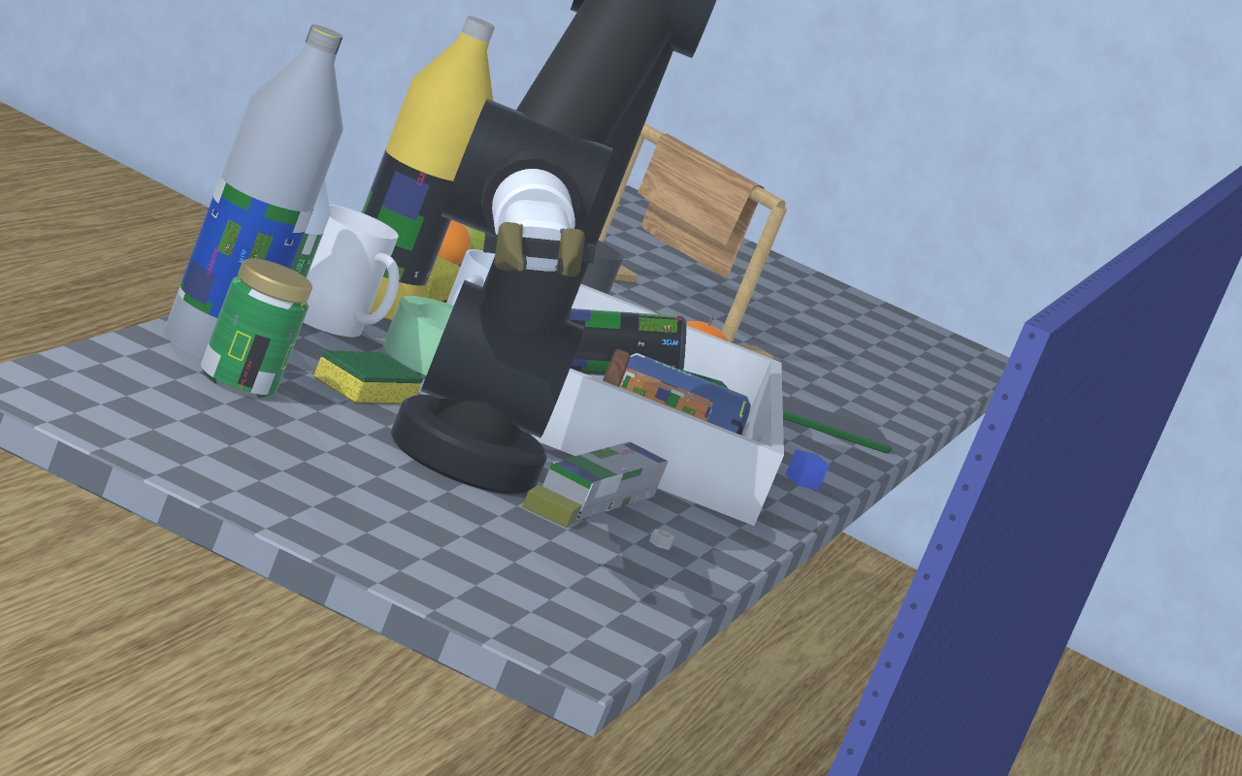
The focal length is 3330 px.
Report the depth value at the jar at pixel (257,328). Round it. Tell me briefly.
The jar at pixel (257,328) sits about 10 feet away.
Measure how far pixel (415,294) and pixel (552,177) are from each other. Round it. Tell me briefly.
About 2 feet, straight-line.
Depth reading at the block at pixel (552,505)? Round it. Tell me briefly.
Close to 10 feet.
